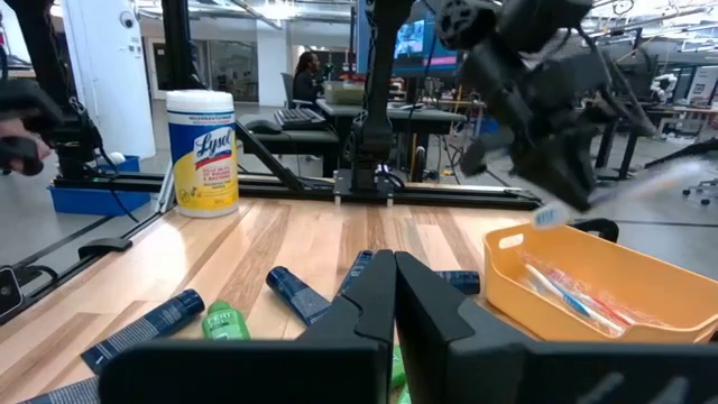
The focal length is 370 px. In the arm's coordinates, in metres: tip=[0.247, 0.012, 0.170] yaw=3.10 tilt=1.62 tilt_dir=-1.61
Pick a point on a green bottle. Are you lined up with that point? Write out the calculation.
Green bottle: pixel (222, 324)
Where the gripper would land, going straight down: below the picture
Gap right in the picture ≈ -0.130 m
Gap up in the picture ≈ 0.188 m
Picture right, in the arm's axes = (cos(yaw), sin(yaw)) = (cos(3.10), sin(3.10)) = (-0.999, 0.042)
Picture up, in the arm's axes = (-sin(yaw), cos(yaw)) = (-0.042, -0.999)
Move = gap right * picture right + gap up * picture up = -0.130 * (-0.999, 0.042) + 0.188 * (-0.042, -0.999) = (0.122, -0.193) m
Target = tip + move = (0.247, 0.012) + (0.122, -0.193) = (0.369, -0.181) m
Distance to move = sqrt(0.122^2 + (-0.193)^2) = 0.228 m
Lined up (within 0.02 m)? 0.228 >= 0.02, so no
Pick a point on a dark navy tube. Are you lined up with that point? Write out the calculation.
Dark navy tube: pixel (165, 320)
Where the gripper would land, going straight down: below the picture
Gap right in the picture ≈ -0.190 m
Gap up in the picture ≈ 0.200 m
Picture right, in the arm's axes = (cos(yaw), sin(yaw)) = (cos(3.10), sin(3.10)) = (-0.999, 0.042)
Picture up, in the arm's axes = (-sin(yaw), cos(yaw)) = (-0.042, -0.999)
Move = gap right * picture right + gap up * picture up = -0.190 * (-0.999, 0.042) + 0.200 * (-0.042, -0.999) = (0.181, -0.208) m
Target = tip + move = (0.247, 0.012) + (0.181, -0.208) = (0.428, -0.196) m
Distance to move = sqrt(0.181^2 + (-0.208)^2) = 0.276 m
Lined up (within 0.02 m)? 0.276 >= 0.02, so no
